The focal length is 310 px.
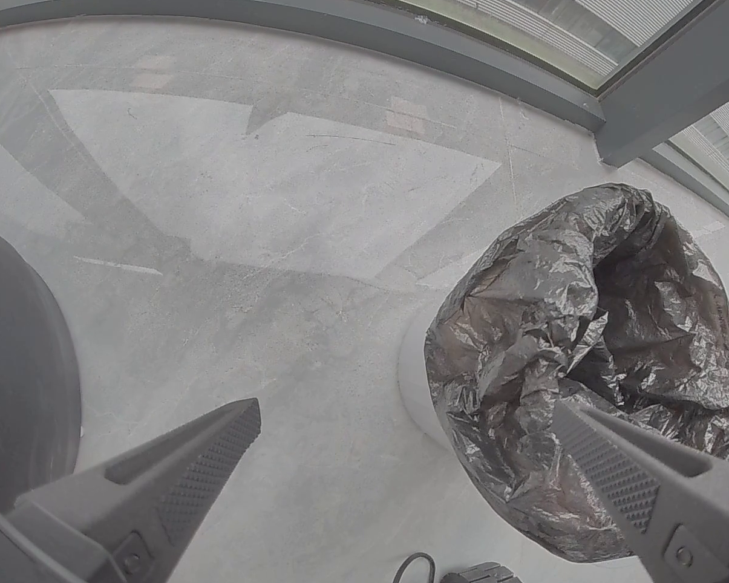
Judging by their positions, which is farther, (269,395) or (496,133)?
(496,133)

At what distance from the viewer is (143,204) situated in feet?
1.00

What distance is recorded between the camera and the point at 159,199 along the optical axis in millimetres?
311

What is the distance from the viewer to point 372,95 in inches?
15.41

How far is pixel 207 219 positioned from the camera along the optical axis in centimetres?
32.0

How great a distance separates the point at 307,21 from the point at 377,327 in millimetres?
448

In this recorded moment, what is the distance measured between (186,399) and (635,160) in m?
0.94

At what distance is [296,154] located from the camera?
0.35 meters

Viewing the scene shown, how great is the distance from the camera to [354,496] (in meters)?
0.31

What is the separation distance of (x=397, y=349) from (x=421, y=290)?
74 mm

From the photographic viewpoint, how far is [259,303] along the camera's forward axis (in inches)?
12.59

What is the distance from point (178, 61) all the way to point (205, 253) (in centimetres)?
29.2

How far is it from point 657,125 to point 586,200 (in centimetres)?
51.0

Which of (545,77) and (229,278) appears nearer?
(229,278)

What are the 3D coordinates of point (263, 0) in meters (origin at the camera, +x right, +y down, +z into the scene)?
(-0.161, -0.411, 0.333)

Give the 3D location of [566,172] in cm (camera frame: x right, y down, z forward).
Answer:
(35.3, -20.4, 45.5)

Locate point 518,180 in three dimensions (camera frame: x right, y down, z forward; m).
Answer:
(0.234, -0.167, 0.424)

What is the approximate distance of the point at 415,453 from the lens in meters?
0.33

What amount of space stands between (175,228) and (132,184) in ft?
0.27

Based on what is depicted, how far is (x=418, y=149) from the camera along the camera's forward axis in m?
0.39
